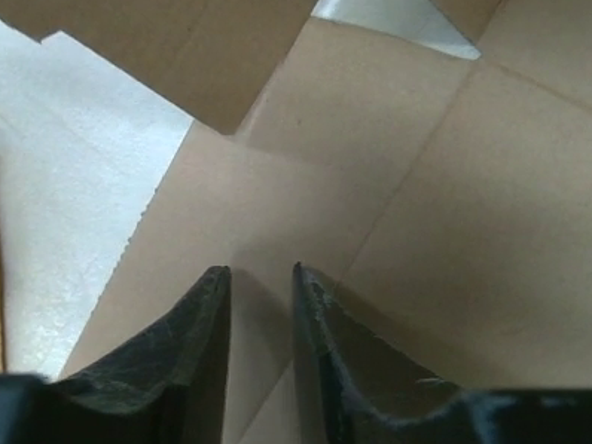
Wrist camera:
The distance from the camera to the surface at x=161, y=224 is 174 millimeters.
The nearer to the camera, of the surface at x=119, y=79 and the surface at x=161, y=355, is the surface at x=161, y=355.
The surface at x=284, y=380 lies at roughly 156 millimeters from the camera.
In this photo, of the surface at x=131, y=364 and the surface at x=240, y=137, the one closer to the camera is the surface at x=131, y=364.
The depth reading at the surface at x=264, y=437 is 159 millimeters.
